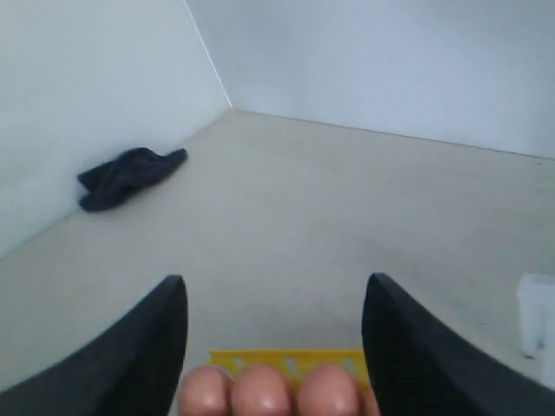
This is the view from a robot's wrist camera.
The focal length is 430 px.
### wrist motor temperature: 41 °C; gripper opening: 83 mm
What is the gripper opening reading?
83 mm

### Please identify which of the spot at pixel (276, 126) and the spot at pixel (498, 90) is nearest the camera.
spot at pixel (498, 90)

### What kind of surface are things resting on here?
A plain, pale grey-beige flat surface

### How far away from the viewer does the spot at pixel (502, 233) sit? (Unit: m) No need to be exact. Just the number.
0.41

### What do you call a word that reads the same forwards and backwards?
A word that reads the same both ways is called a palindrome.

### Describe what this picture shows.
Two dark gripper fingers frame a row of rounded reddish-brown objects by a yellow edge, on a pale surface with a crumpled dark cloth farther back and a white object at the right.

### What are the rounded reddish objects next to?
They are next to a yellow strip or edge, which runs just behind them.

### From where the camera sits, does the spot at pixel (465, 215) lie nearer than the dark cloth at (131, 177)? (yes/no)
yes

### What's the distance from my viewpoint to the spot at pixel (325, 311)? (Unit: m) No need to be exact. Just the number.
0.41

